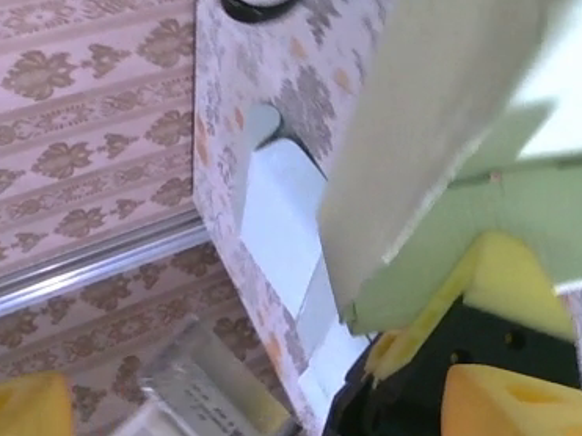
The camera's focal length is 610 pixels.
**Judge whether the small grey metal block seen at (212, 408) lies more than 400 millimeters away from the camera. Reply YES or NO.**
NO.

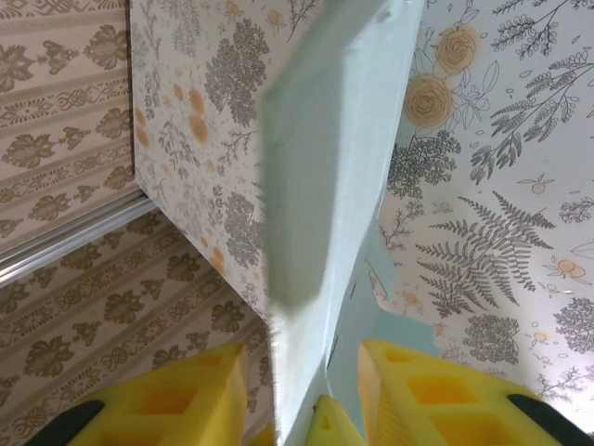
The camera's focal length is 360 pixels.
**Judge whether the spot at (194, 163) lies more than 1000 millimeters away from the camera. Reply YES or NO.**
NO.

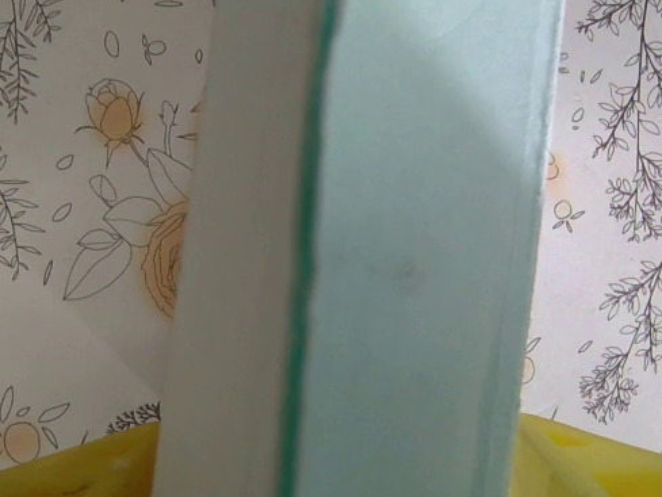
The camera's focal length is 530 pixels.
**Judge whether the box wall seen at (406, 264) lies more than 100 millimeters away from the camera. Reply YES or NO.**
NO.

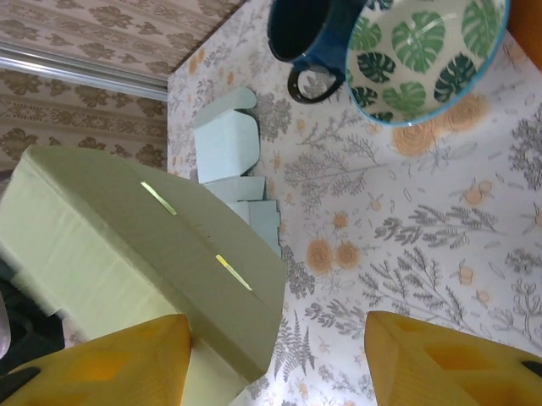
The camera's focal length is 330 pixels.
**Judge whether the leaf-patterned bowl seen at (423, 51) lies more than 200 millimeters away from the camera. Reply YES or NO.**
YES.

